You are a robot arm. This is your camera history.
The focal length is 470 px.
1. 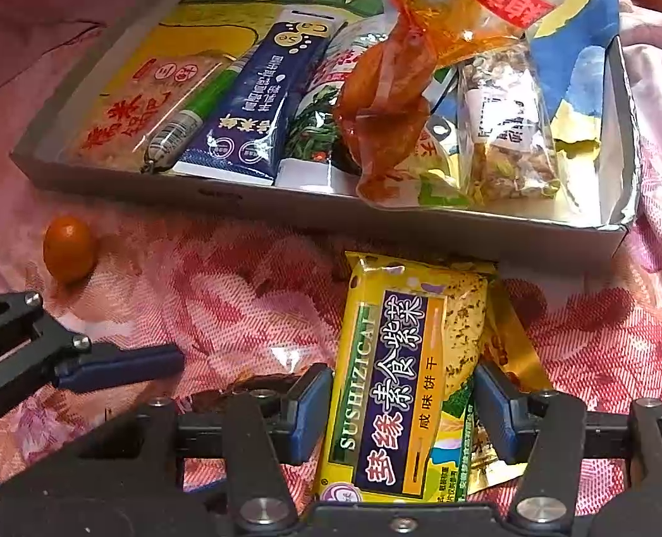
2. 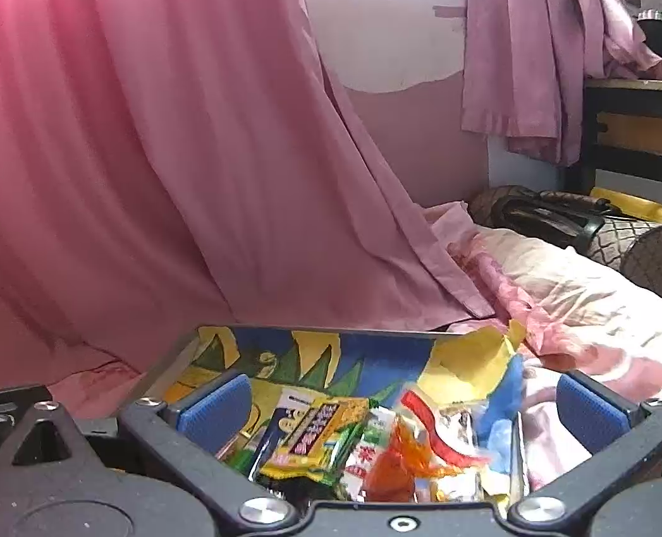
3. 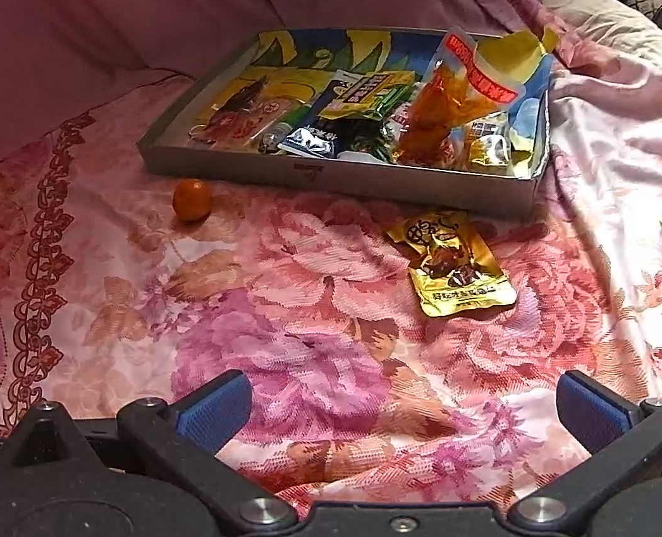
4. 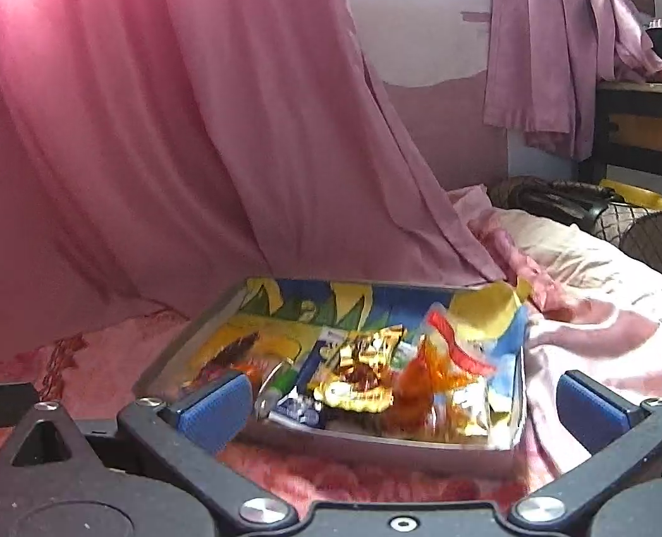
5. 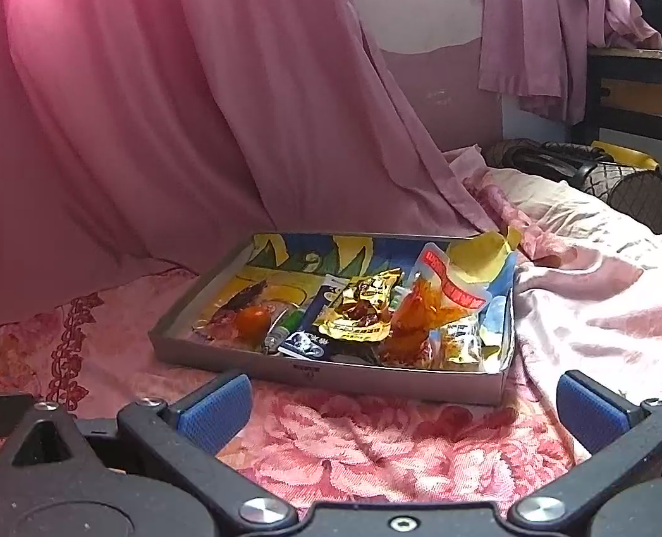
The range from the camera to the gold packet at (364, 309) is 44.8 centimeters.
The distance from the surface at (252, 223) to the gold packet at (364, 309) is 38.8 centimeters.
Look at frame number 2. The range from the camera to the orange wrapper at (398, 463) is 28.6 centimeters.
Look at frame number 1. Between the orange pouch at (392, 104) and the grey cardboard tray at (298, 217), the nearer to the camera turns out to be the orange pouch.
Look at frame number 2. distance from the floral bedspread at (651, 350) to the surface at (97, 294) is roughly 65.3 centimeters
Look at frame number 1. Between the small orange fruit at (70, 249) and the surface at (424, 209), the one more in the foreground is the surface at (424, 209).
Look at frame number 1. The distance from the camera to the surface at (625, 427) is 7.7 centimeters.
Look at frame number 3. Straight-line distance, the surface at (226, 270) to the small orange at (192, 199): 7.3 centimeters.
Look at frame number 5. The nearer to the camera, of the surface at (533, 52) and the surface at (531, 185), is the surface at (531, 185).
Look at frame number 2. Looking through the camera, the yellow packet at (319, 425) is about 37.4 centimeters away.
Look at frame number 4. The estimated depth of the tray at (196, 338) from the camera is 54.8 centimeters.
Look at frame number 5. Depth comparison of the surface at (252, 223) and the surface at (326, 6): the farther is the surface at (252, 223).
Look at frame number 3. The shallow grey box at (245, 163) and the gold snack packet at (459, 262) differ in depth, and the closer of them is the gold snack packet.
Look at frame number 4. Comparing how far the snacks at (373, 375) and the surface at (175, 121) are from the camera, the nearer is the snacks at (373, 375).
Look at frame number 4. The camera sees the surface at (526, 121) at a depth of 87.3 centimeters.
